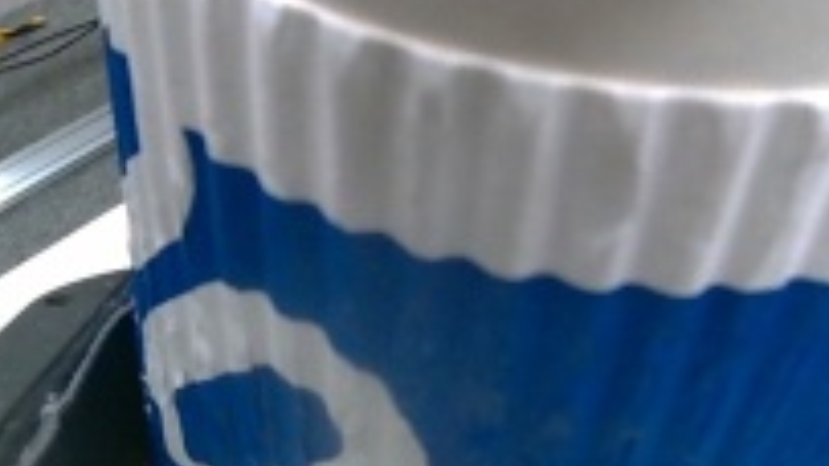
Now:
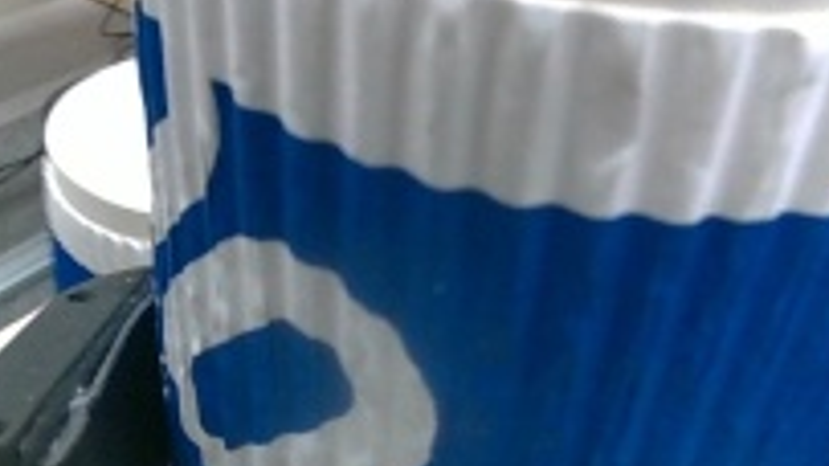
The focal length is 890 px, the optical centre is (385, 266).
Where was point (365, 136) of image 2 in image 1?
moved
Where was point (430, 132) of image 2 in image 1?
moved
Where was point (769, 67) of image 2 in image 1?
moved
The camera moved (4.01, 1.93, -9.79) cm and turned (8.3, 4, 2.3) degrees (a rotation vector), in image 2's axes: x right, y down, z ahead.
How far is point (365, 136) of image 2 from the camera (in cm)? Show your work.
Same point in image 1: it moved, so can't triangulate
Estimated depth ≈ 4.9 cm
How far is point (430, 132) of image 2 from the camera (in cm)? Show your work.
Same point in image 1: it moved, so can't triangulate
Estimated depth ≈ 4.8 cm
